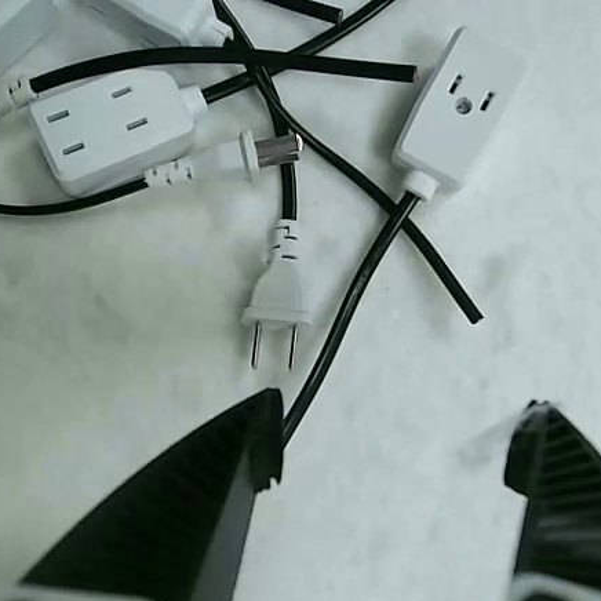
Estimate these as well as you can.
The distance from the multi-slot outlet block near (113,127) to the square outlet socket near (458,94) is 11.3cm.
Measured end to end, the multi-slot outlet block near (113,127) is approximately 5.4cm.
